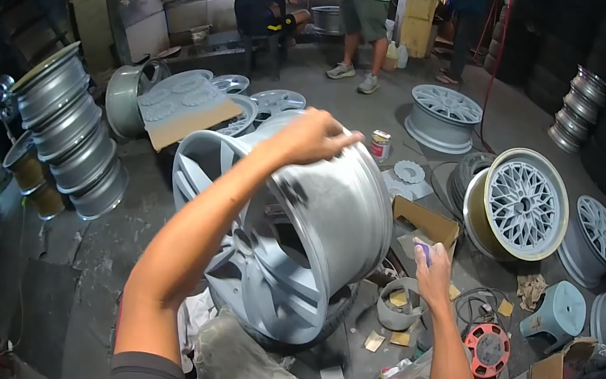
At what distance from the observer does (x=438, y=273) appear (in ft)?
1.480

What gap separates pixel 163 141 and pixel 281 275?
762 mm

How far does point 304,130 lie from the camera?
0.347m

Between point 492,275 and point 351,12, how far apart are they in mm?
2022

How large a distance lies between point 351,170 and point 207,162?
0.311 meters

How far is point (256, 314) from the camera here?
0.657m

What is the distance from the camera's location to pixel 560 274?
817 millimetres

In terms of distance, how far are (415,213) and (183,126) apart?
1009 millimetres

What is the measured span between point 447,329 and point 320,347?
526 millimetres

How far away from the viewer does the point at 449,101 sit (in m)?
1.534

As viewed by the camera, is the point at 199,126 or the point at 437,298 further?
the point at 199,126

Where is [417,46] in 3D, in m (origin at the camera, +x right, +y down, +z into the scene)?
(1.175, -1.550, 2.410)

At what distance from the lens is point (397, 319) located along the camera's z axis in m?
0.758

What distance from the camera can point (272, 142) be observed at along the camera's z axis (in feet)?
1.100

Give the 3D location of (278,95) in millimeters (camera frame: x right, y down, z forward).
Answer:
(-166, -596, 1661)

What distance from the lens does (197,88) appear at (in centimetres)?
127.1

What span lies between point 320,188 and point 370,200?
0.137 metres

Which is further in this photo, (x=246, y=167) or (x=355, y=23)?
(x=355, y=23)

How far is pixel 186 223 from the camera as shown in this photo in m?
0.266

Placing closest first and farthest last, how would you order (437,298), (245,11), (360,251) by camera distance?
(437,298) → (360,251) → (245,11)

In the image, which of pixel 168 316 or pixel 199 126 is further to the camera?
pixel 199 126

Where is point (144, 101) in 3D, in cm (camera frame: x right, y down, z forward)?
(-85.9, -47.2, 122.1)

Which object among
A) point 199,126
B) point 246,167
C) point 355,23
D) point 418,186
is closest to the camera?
point 246,167
